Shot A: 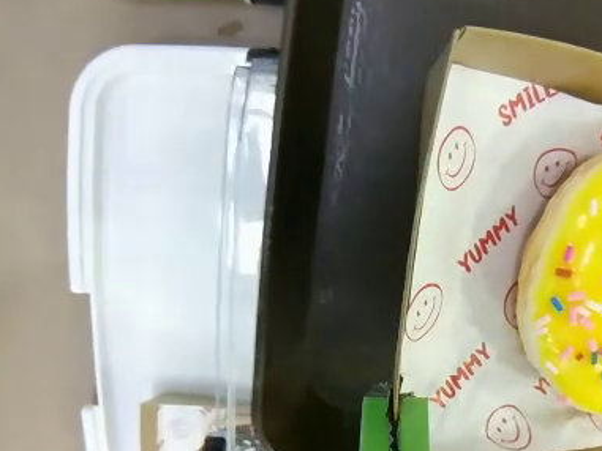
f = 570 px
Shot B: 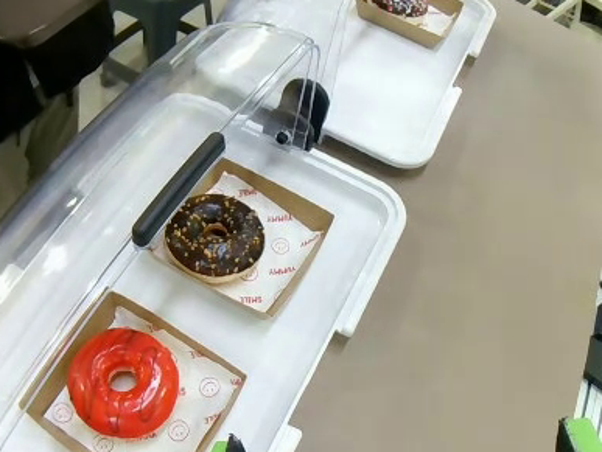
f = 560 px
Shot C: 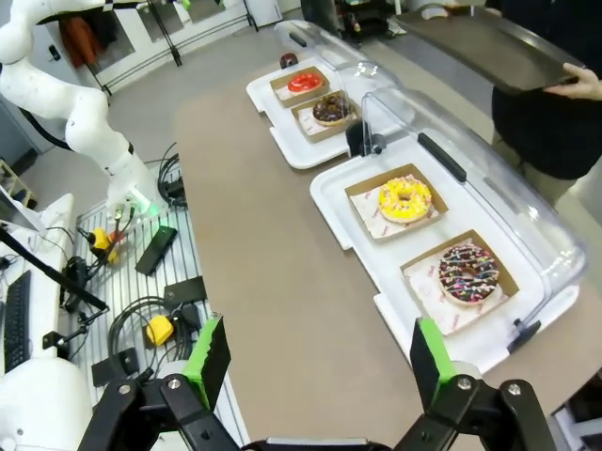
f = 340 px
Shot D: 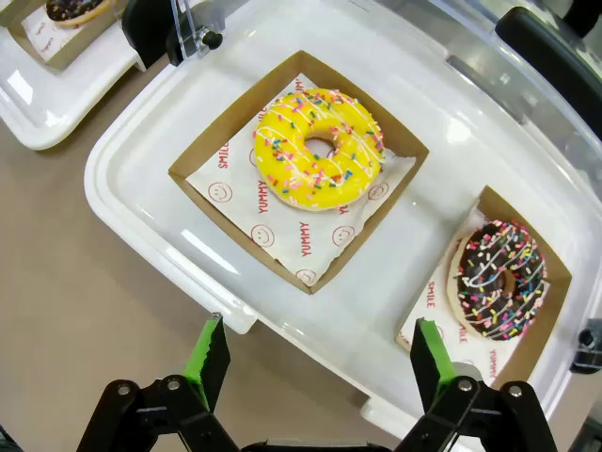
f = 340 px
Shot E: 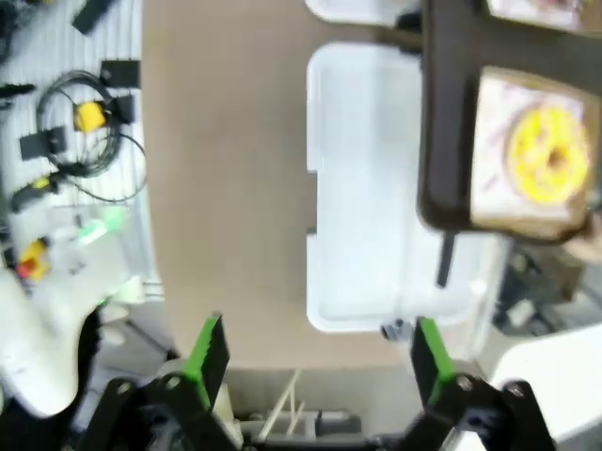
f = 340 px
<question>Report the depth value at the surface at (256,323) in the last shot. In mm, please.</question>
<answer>596</answer>
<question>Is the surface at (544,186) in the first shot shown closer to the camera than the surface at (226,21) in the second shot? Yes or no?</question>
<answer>yes</answer>
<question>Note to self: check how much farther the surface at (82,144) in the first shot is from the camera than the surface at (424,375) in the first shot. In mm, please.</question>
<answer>222</answer>
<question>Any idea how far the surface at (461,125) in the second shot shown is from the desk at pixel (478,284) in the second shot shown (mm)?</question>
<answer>241</answer>
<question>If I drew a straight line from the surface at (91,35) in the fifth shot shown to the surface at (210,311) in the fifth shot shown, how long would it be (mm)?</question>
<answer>621</answer>
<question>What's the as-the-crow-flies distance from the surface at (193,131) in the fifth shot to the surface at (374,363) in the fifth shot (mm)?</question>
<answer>534</answer>
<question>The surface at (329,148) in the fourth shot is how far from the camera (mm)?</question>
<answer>262</answer>
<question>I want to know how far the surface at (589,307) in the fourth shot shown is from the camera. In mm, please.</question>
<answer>248</answer>
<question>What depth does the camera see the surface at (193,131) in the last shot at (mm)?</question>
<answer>474</answer>
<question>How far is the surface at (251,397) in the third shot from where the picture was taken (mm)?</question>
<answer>472</answer>
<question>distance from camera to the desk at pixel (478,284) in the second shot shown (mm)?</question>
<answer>572</answer>
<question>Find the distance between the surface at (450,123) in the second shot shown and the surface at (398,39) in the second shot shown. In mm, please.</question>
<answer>165</answer>
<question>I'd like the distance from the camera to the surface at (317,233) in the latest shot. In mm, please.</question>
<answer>512</answer>
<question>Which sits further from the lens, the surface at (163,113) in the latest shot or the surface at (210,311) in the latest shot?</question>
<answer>surface at (210,311) in the latest shot</answer>
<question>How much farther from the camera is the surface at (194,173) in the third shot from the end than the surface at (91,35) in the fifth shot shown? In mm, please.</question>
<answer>281</answer>
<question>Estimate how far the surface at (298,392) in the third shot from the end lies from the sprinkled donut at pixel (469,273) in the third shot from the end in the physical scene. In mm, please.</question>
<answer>305</answer>
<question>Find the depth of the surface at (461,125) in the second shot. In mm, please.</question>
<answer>711</answer>
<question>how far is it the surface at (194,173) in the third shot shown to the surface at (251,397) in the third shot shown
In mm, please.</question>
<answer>551</answer>
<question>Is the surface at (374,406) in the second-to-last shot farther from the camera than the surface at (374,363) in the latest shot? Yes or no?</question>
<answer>no</answer>
